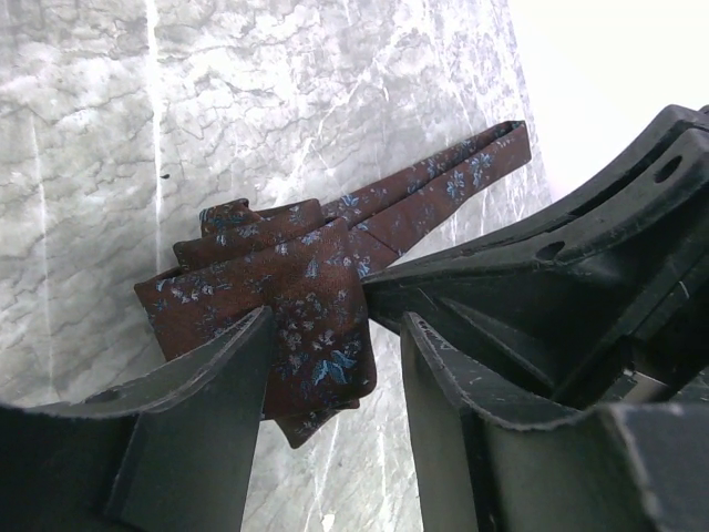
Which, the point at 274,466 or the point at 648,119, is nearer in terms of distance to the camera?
the point at 274,466

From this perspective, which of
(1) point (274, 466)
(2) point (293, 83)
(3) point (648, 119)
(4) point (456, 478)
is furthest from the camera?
(3) point (648, 119)

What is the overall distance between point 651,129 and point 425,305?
8.6cm

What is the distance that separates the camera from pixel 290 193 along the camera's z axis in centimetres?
22.7

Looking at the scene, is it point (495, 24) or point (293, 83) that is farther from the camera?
point (495, 24)

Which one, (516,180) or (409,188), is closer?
(409,188)

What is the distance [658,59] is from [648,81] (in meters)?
0.021

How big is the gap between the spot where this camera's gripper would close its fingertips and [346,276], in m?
0.015

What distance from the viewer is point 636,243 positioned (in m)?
0.107

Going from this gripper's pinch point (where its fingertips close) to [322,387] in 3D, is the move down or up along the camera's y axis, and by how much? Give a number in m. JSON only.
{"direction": "down", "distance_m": 0.023}

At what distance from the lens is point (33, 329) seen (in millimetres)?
145

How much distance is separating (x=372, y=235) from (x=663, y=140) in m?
0.159

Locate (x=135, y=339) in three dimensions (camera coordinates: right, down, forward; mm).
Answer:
(-85, 28, 168)

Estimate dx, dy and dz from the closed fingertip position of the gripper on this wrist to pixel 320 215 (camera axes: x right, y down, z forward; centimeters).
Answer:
(-0.6, -3.7, 0.6)

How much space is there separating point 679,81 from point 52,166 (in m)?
0.542

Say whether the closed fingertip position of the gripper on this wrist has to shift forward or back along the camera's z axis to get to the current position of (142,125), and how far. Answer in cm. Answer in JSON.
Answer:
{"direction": "forward", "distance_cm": 2.5}

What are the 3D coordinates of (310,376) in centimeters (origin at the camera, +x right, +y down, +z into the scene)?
(-1.4, 3.7, 14.9)

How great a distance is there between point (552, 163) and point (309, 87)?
38.8 cm

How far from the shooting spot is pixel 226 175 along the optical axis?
0.201m

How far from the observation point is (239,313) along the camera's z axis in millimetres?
149

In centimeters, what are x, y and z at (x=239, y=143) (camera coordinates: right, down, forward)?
(-5.4, -6.0, 20.7)

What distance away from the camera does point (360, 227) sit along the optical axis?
248mm

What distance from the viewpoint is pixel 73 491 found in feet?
0.168

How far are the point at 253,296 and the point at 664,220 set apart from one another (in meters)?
0.119

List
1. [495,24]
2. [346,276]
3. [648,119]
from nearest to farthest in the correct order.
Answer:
1. [346,276]
2. [495,24]
3. [648,119]

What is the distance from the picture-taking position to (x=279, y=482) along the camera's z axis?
0.212m

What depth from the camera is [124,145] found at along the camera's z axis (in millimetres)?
169
